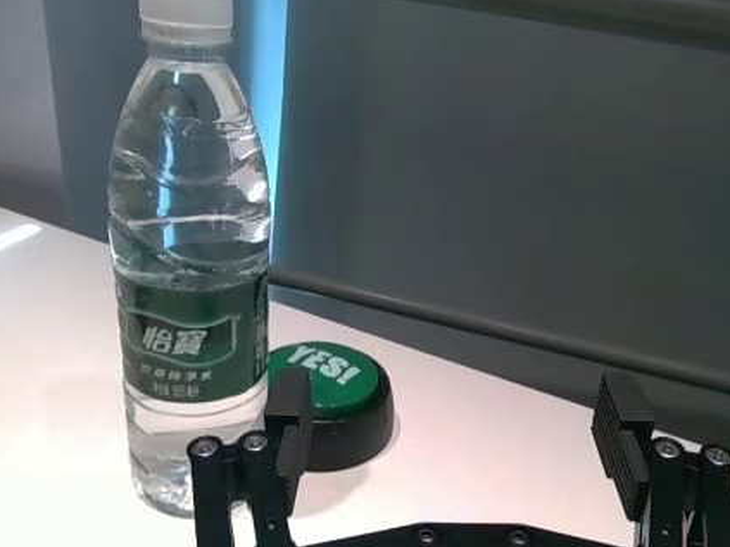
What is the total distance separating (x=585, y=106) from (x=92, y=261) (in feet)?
1.939

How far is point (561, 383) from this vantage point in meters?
0.981

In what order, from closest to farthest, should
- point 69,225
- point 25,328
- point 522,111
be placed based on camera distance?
1. point 25,328
2. point 69,225
3. point 522,111

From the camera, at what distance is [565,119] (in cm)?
84.1

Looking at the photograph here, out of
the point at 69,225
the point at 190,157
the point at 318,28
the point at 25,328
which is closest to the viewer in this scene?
the point at 190,157

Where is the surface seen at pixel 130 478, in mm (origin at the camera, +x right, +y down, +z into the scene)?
(-115, 101, 337)

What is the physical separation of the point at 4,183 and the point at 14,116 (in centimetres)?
7.6

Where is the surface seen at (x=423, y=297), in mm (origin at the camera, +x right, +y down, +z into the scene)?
(89, 37, 1017)

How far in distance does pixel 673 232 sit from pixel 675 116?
0.473ft

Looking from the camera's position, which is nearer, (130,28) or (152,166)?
(152,166)

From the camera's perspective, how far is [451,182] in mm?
930

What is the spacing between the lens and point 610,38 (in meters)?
0.786

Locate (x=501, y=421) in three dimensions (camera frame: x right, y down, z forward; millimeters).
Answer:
(83, 90, 406)

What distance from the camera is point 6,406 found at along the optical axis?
379 mm

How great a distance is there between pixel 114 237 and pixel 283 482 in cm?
16.0

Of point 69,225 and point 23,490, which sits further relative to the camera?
point 69,225

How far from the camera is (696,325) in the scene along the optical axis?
2.862 ft

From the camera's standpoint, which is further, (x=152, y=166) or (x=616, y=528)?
(x=616, y=528)

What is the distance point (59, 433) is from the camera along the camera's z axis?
1.190 ft

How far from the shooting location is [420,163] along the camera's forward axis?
936mm

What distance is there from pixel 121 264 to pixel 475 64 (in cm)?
68.4

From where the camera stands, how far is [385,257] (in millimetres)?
1015

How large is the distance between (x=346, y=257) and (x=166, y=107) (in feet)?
2.621
